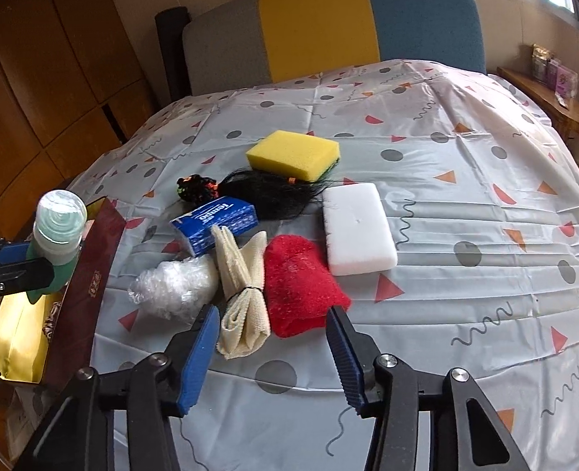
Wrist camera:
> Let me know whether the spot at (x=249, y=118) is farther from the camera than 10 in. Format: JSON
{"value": true}
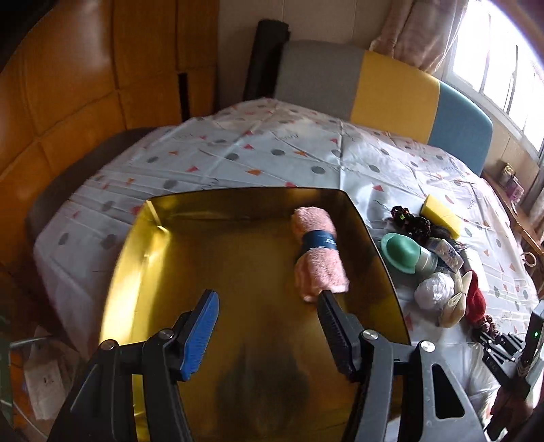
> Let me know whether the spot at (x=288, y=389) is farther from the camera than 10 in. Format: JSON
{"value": false}
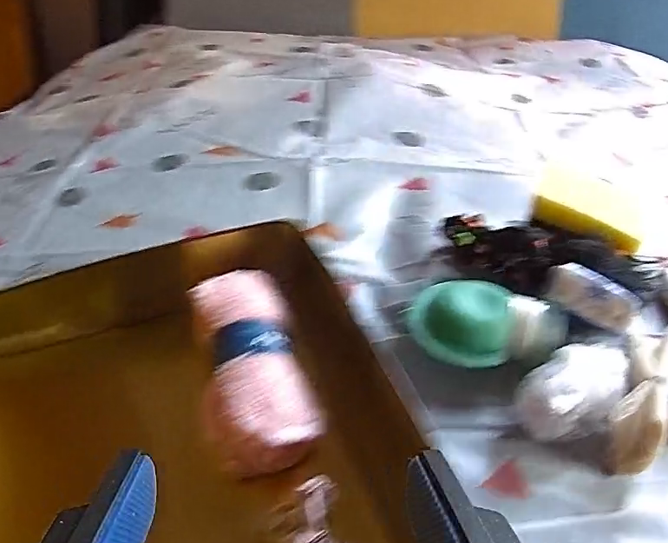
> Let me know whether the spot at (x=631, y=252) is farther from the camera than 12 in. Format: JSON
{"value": true}
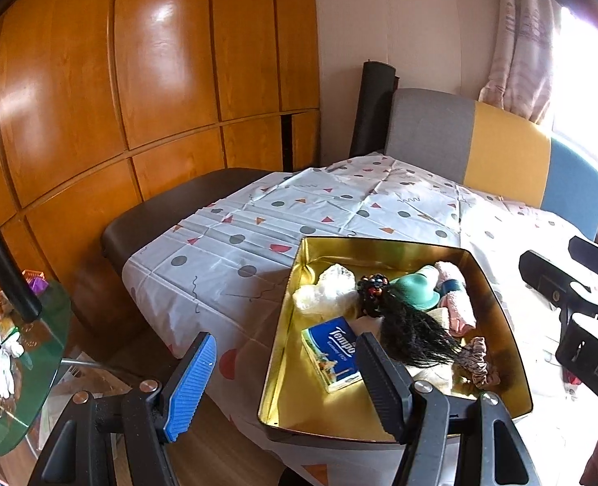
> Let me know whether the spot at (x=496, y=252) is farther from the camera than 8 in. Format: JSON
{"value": true}
